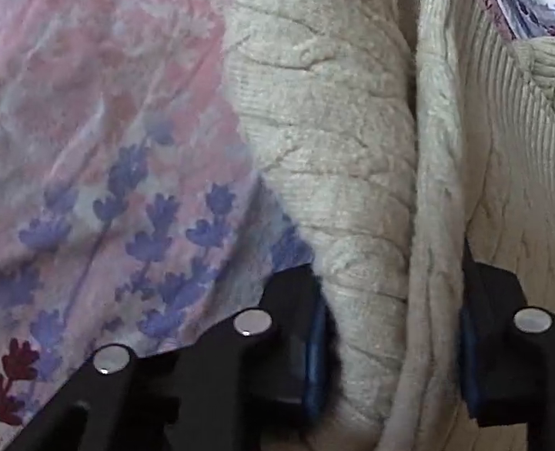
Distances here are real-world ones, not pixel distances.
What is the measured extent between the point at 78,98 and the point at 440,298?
0.09 m

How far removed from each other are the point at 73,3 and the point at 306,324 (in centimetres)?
8.5

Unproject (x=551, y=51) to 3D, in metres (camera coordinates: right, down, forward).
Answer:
(0.134, -0.083, 0.192)

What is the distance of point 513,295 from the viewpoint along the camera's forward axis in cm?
8.7

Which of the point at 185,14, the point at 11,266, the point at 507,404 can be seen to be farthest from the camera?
the point at 185,14

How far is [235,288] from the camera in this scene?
0.12 m

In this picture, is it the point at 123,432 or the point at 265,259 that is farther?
the point at 265,259

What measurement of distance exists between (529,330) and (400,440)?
0.04 metres

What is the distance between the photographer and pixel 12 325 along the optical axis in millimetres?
88

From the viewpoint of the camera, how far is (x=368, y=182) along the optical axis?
0.10 m

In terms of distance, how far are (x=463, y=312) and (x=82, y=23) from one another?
0.338ft

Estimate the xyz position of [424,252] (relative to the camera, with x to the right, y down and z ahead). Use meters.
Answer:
(0.030, 0.006, 0.096)

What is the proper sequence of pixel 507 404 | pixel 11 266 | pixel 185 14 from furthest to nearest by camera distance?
1. pixel 185 14
2. pixel 11 266
3. pixel 507 404

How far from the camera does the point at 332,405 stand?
87mm

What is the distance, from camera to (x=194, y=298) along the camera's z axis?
0.11 meters

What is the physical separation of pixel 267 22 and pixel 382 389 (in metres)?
0.08

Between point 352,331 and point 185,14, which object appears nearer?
point 352,331

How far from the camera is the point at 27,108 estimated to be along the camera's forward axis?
89 millimetres

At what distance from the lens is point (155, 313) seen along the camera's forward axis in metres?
0.11

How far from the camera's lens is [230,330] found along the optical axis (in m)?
0.09

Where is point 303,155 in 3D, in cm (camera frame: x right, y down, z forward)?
(0.6, -1.5, 10.1)

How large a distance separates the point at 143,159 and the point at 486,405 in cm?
8.6
